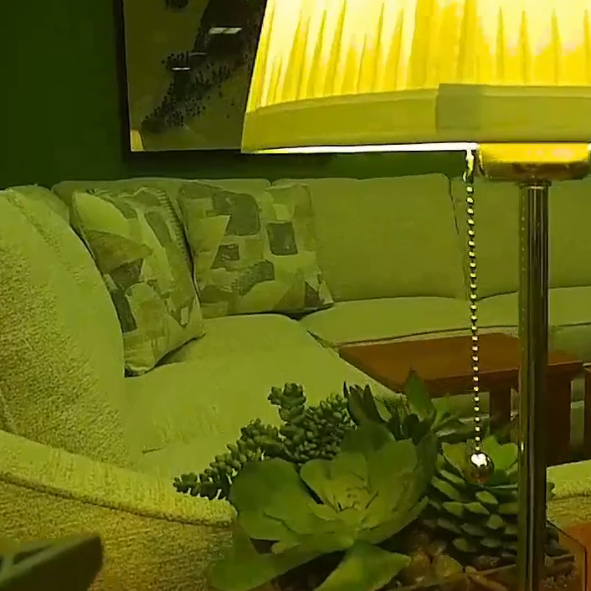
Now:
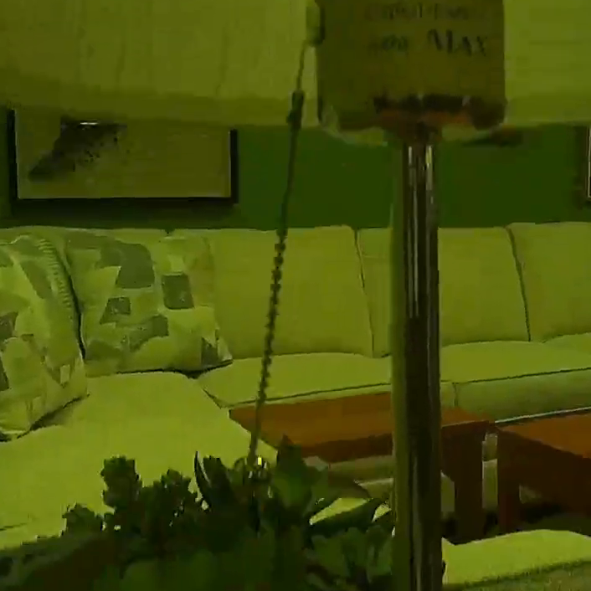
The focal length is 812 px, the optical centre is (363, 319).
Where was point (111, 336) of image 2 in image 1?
[222, 280]
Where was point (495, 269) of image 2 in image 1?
[587, 216]
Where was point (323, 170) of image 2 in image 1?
hidden
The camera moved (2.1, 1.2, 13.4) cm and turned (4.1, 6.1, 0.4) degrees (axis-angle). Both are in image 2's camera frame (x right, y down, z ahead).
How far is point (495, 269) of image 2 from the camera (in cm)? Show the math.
Same point in image 1: (587, 216)
Lens distortion: small
Without the rotation = (587, 216) rotated by (-4.1, -6.1, -0.4) degrees = (495, 275)
Parallax in y = 275 − 269 = 6 px, too small to triangulate
Estimated depth ≈ 307.0 cm
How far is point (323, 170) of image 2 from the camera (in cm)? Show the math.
Same point in image 1: hidden, so can't triangulate
Estimated depth ≈ 305.3 cm
